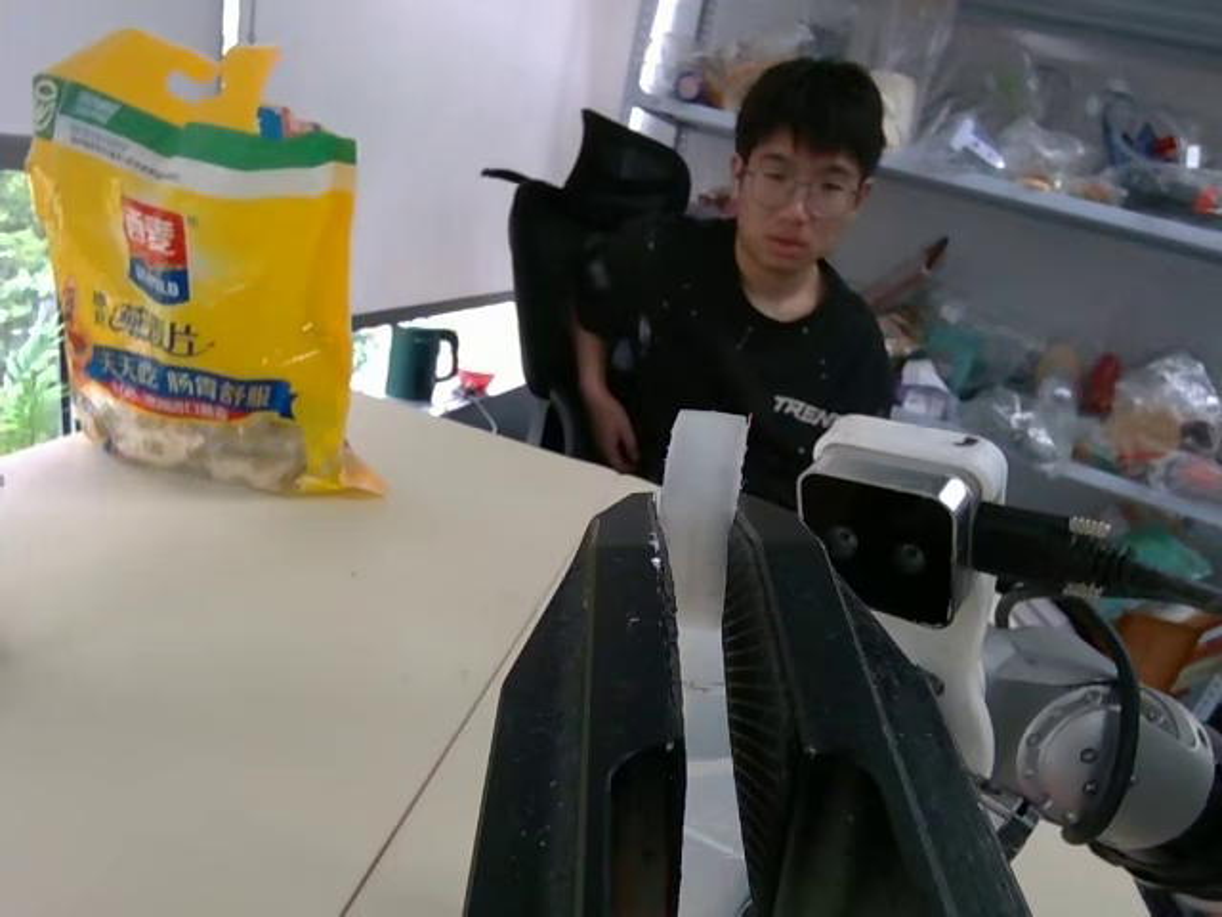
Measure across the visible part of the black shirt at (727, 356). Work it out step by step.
True span: about 46.4 cm
Endpoints: (584, 327), (893, 391)
Span in pixels = sqrt((893 - 584)^2 + (391 - 327)^2) = 316 px
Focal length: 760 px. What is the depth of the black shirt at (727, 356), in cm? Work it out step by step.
Distance = focal length * true span / span in pixels = 760 * 46.4 / 316 = 111.6 cm
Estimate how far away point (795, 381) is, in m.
1.047
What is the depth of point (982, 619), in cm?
19.3
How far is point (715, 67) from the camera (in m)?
1.518
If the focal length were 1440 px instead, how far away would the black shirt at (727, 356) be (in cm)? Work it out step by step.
Distance = focal length * true span / span in pixels = 1440 * 46.4 / 316 = 211.4 cm
